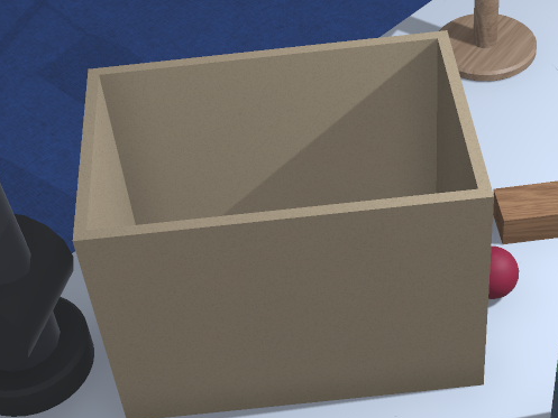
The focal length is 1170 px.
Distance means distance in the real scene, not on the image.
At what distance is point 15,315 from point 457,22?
643 mm

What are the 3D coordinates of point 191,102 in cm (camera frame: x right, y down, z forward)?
(-7.4, -9.1, 99.6)

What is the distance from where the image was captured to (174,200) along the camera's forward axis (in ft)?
3.53

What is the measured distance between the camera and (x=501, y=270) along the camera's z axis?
1.02 metres

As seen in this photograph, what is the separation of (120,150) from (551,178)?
16.69 inches

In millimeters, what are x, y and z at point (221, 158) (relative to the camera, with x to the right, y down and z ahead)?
(-51, -45, 1043)

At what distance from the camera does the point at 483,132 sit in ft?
3.96

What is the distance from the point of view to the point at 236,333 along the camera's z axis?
36.07 inches

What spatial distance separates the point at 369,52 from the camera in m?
0.97

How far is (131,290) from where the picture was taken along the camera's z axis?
87.4 centimetres

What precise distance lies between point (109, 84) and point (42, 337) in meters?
0.22

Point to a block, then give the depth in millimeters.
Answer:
(532, 212), 1076 millimeters

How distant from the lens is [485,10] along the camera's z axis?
124.8 cm

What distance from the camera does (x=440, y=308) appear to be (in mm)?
911
